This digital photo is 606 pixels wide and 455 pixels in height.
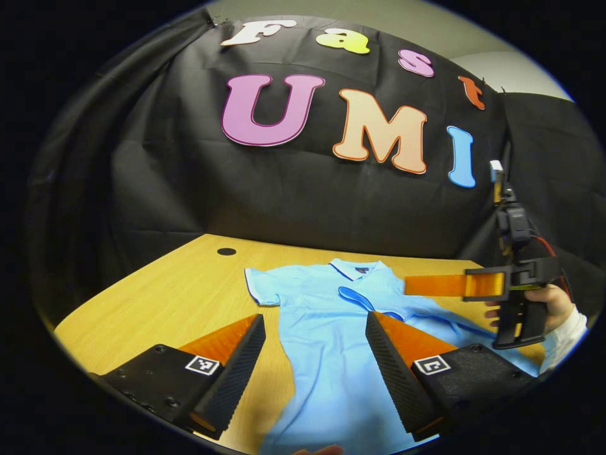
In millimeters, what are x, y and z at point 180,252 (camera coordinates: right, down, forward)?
(-331, 73, 470)

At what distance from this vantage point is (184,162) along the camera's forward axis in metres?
0.561

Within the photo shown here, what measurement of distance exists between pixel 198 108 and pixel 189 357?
75.2 cm

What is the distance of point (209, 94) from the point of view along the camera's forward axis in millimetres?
489

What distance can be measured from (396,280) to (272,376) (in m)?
0.384

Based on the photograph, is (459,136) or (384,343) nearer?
(384,343)

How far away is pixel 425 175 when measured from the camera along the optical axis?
565mm

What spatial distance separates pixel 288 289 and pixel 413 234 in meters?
0.489

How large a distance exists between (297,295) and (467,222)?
2.359ft

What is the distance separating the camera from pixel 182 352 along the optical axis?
0.070 metres

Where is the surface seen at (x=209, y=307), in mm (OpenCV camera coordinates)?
(-154, 143, 277)

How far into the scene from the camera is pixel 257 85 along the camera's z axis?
48.7 centimetres

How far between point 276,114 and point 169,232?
0.573 m

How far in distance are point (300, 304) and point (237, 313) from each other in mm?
109

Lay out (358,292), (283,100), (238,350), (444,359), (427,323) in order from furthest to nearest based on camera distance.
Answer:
(283,100) > (358,292) > (427,323) > (238,350) > (444,359)

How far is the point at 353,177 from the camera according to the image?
0.578m

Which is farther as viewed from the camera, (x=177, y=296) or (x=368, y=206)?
(x=368, y=206)

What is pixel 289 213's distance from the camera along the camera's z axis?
24.13 inches

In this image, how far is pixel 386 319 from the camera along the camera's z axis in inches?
5.00

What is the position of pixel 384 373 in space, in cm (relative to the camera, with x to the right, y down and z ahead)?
(4.6, 9.7, 8.2)

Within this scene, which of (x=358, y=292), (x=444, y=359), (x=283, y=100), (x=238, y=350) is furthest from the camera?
(x=283, y=100)

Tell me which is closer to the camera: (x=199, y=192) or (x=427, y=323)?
(x=427, y=323)

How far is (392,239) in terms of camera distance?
0.629 metres
